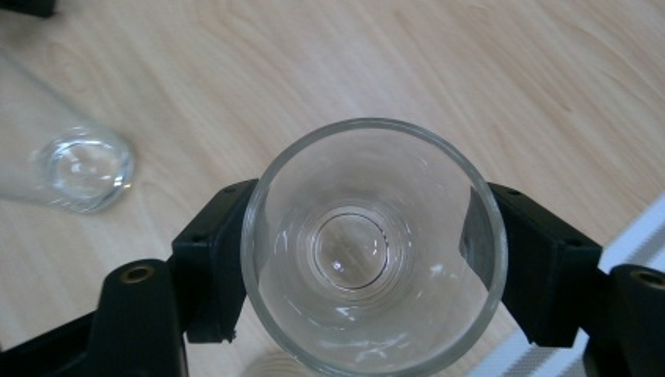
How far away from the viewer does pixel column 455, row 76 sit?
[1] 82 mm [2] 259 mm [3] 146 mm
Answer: 2
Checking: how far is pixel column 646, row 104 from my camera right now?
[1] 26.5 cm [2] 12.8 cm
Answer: 1
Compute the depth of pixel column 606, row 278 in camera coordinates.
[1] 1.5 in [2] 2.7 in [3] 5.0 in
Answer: 2
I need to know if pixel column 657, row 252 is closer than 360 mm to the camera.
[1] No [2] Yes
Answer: 2
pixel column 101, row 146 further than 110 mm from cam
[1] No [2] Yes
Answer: 2
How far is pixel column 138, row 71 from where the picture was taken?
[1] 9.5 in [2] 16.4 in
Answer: 1
